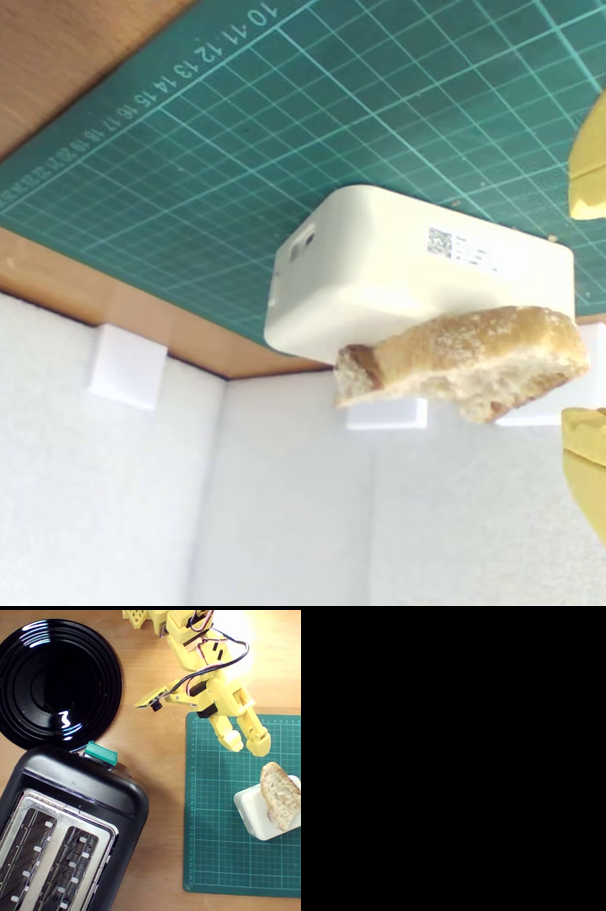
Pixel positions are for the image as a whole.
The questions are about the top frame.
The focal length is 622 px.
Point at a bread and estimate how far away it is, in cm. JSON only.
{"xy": [462, 363], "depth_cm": 27.6}
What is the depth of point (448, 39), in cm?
22.3
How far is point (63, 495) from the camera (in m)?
0.575
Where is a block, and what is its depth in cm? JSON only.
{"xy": [386, 278], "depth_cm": 29.8}
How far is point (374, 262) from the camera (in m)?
0.299
